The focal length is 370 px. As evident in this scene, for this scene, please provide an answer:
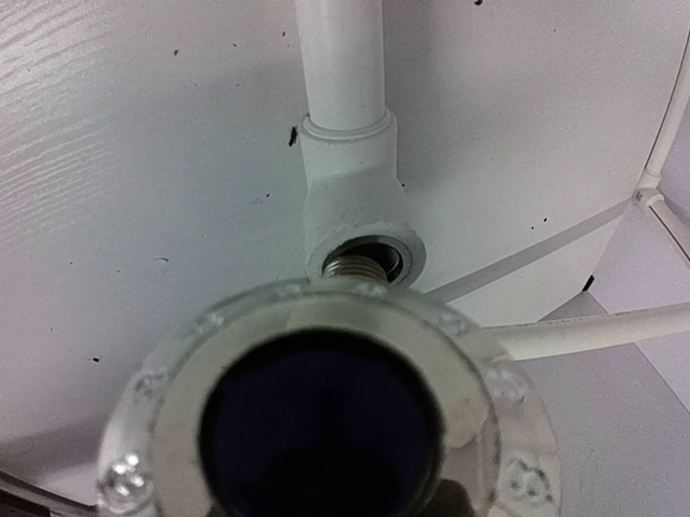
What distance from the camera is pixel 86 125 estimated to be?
96mm

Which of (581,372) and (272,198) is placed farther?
(581,372)

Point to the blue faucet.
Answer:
(323, 431)

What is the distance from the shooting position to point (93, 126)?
98mm

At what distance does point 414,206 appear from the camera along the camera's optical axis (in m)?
0.190

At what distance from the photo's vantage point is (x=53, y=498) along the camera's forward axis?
245 mm

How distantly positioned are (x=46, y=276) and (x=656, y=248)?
56.3cm

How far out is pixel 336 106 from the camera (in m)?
0.105

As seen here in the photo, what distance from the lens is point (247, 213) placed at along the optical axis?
150 mm

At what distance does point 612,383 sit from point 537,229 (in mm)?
320

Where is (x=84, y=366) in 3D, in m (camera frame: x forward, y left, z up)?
(0.162, 0.135, -0.057)

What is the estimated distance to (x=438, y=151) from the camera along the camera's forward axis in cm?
17.1

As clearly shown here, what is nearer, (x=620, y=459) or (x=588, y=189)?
(x=588, y=189)

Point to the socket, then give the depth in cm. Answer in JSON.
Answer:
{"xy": [360, 252], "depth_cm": 10.8}

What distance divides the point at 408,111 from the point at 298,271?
0.093 meters

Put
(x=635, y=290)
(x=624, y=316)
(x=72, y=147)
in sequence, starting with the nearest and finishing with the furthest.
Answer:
(x=72, y=147) < (x=624, y=316) < (x=635, y=290)

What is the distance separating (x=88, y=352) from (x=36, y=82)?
0.439ft

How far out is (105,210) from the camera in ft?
0.389

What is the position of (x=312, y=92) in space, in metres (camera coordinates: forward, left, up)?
(0.105, 0.008, 0.051)
